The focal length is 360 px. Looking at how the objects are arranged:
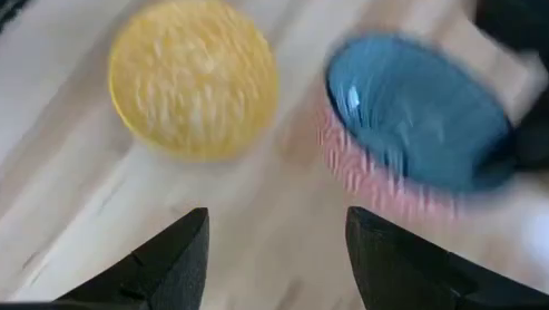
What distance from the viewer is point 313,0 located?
35.3 cm

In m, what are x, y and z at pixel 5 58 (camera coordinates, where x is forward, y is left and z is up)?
(0.283, 0.220, 0.079)

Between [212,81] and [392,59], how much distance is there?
15.0 centimetres

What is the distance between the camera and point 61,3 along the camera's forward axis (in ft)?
0.98

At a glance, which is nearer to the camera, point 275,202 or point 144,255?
point 144,255

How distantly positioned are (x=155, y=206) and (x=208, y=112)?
91 mm

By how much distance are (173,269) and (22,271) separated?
273 mm

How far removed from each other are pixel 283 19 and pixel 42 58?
0.692 feet

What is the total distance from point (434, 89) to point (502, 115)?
1.57 inches

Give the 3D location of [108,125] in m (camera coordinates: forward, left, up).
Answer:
(0.294, 0.138, 0.024)

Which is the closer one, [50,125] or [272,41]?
[50,125]

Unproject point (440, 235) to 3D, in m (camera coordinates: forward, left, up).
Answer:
(0.348, -0.155, -0.076)

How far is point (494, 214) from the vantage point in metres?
0.36

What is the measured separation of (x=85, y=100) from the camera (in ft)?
0.96

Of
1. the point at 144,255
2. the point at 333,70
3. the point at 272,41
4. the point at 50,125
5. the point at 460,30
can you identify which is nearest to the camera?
the point at 144,255

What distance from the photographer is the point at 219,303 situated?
0.29m

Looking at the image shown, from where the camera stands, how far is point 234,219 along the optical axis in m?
0.31

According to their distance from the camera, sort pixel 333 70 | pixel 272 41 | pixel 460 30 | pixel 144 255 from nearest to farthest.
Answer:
pixel 144 255
pixel 333 70
pixel 272 41
pixel 460 30

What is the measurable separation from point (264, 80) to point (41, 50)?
18.7 centimetres

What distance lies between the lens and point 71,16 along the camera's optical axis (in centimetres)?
29.9

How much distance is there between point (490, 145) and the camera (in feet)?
0.70

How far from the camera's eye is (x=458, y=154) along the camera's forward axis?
221 millimetres

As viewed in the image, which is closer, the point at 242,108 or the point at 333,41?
the point at 242,108
